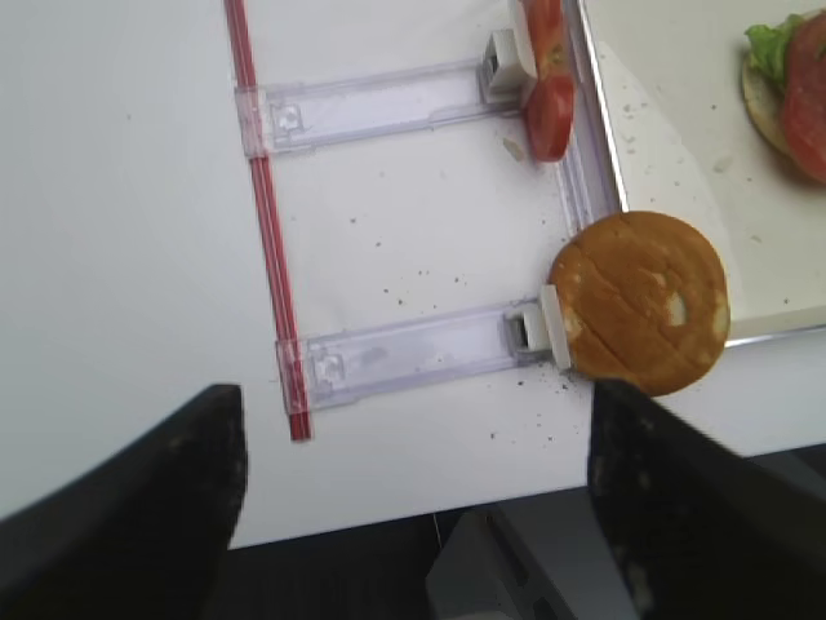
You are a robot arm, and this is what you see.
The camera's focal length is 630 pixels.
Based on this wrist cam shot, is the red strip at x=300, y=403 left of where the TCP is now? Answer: yes
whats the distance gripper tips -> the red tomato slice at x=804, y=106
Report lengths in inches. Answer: 11.8
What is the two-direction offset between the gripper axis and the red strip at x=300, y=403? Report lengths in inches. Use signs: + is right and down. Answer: -2.3, 4.4
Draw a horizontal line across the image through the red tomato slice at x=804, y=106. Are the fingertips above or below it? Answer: below
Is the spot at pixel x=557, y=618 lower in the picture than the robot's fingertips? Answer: yes
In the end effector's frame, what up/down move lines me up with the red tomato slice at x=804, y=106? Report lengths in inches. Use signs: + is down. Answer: -1.3
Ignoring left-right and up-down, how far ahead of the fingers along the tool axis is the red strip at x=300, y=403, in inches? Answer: 7.2
